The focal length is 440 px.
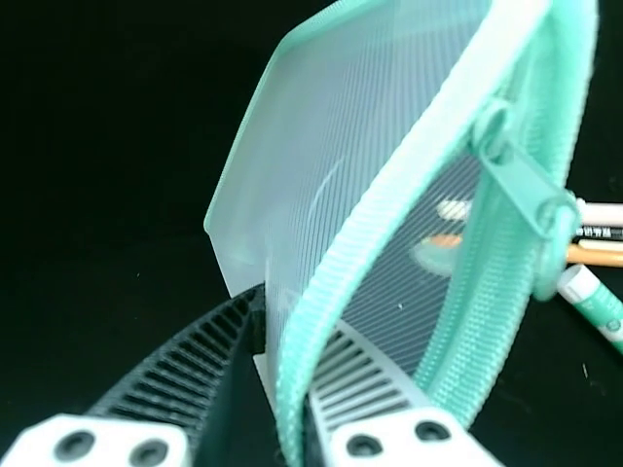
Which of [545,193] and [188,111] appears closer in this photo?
[545,193]

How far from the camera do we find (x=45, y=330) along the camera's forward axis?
264 mm

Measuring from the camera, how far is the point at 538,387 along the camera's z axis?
251 millimetres

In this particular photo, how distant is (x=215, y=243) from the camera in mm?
252

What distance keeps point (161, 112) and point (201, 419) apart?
201 mm

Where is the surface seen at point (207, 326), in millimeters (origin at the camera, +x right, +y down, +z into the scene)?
(-23, 25, 111)

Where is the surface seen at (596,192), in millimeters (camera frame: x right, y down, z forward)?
(159, -20, 239)

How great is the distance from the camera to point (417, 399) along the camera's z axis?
85mm

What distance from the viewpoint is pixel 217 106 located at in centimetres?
24.5

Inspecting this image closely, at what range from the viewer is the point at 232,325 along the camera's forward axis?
0.370ft

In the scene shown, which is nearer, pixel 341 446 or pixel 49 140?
pixel 341 446

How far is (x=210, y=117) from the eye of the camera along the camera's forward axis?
0.246m

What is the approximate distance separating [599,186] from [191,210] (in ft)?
0.733

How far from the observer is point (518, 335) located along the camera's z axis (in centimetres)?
24.9

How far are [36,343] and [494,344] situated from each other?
0.868 ft

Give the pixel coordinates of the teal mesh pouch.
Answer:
[331,165]

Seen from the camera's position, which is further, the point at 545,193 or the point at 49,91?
the point at 49,91
